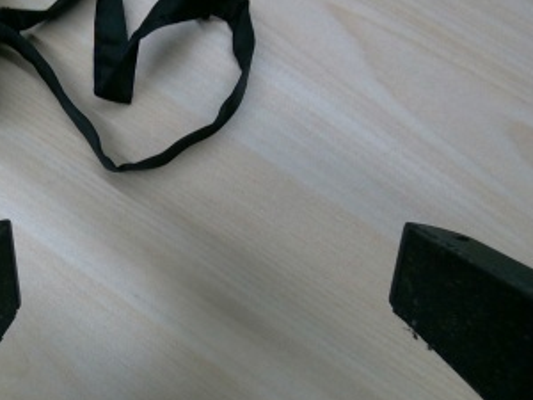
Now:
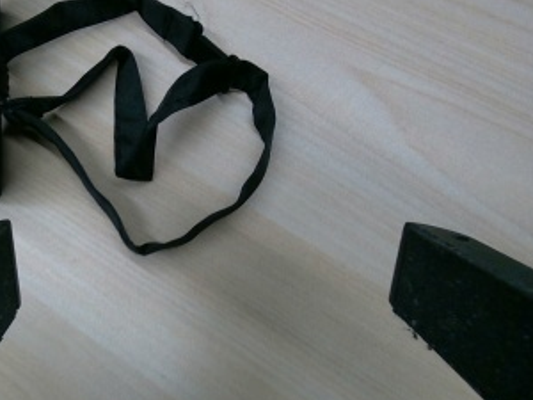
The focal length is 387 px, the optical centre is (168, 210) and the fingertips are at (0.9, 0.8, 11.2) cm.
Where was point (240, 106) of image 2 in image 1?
[220, 34]
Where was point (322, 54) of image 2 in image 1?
out of view
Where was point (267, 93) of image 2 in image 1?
[247, 19]
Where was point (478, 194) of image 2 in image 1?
[436, 127]
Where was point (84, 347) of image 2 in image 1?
[58, 268]
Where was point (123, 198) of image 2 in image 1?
[100, 120]
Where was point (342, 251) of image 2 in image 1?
[312, 177]
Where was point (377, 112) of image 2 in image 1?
[348, 47]
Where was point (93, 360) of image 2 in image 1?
[66, 280]
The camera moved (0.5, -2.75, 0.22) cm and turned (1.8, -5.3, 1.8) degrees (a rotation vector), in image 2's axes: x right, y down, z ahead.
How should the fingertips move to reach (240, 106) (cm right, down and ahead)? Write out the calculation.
In image 1: (220, 34)
Lens distortion: small
Corrected for the turn = (220, 34) rotated by (-1.8, 5.3, -1.8) degrees = (251, 44)
Shift in y = 44 − 106 = -62 px
Pixels from centre = 44 − 210 = -166 px
Depth = (focal length × move down − pixels from centre × move ahead) / shift = (387 × (-2.75) − (-166) × 0.22) / (-62) = (-1064.25 − (-36.52)) / (-62) = -1027.73 / (-62) = 16.6 cm
Right of the camera = (x − centre x) × depth / focal length = (240 − 168) × 16.6 / 387 = 3.1 cm
Down from the camera = (y − centre y) × depth / focal length = (106 − 210) × 16.6 / 387 = -4.5 cm
From the fingertips = (right, down, depth) − fingertips = (3.1, -4.5, 16.6) − (0.9, 0.8, 11.2) = (2.2, -5.3, 5.4) cm
If I closed now, would that point be between the fingertips? no
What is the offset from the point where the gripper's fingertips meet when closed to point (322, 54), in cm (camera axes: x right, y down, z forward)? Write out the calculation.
In image 1: out of view, so can't triangulate
Estimated depth ≈ 16.1 cm
Right of the camera = (x − centre x) × depth / focal length = (322 − 168) × 16.1 / 387 = 6.4 cm
Down from the camera = (y − centre y) × depth / focal length = (54 − 210) × 16.1 / 387 = -6.5 cm
From the fingertips = (right, down, depth) − fingertips = (6.4, -6.5, 16.1) − (0.9, 0.8, 11.2) = (5.5, -7.3, 4.9) cm
If I closed now, would that point be between the fingertips? no
